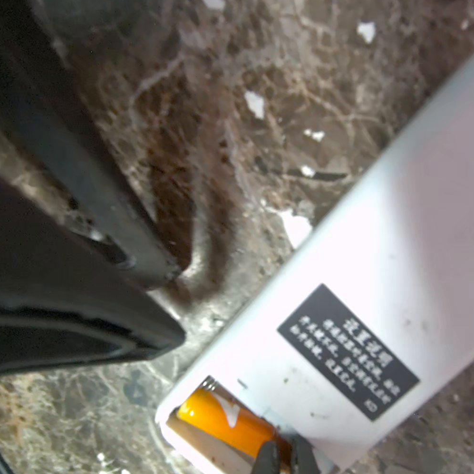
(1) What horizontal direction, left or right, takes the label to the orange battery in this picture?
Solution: left
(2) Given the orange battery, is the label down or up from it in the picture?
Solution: up
